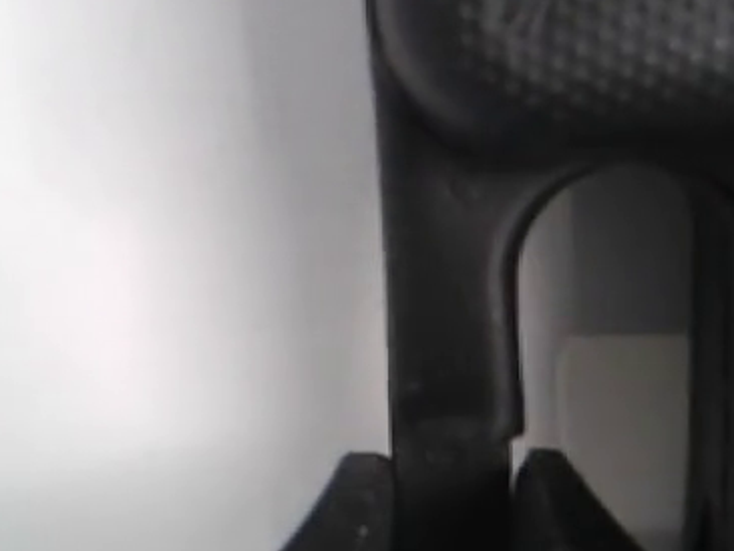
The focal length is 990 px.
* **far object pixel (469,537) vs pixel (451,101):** pixel (469,537)
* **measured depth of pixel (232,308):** 14 cm
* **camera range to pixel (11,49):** 14 cm
